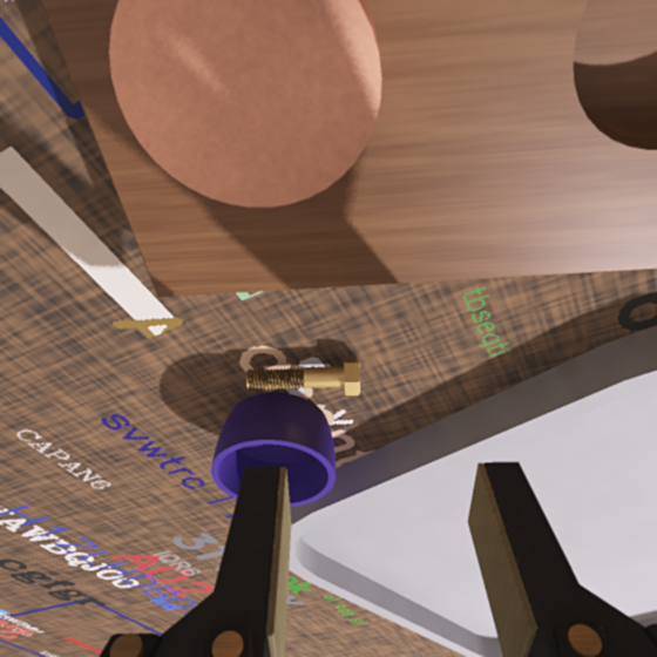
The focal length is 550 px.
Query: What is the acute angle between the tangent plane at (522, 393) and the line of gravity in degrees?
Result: roughly 0 deg
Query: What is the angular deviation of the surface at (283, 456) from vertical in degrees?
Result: roughly 89 deg
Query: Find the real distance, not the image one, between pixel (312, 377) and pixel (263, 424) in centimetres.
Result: roughly 2cm
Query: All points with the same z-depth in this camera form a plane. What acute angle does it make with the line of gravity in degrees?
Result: roughly 47 deg
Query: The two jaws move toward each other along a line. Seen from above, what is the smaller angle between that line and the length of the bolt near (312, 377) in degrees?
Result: roughly 3 deg
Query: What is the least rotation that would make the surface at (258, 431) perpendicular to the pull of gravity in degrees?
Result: roughly 89 deg
